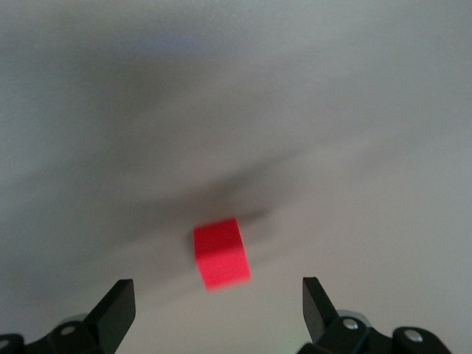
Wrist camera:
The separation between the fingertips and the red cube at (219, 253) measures 40 mm.
